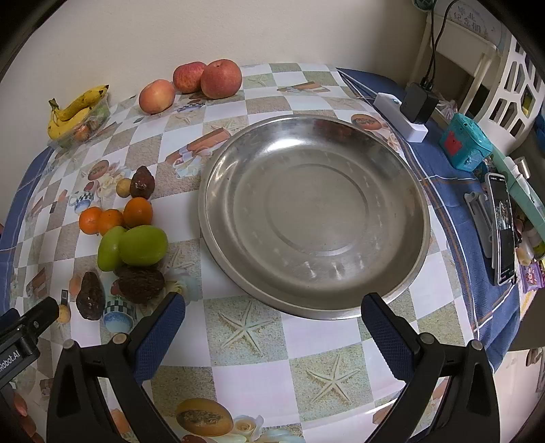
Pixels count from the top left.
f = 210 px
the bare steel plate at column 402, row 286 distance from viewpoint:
0.143 metres
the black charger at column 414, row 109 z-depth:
0.230 metres
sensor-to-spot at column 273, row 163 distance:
0.235 metres
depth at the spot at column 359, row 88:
0.338 metres
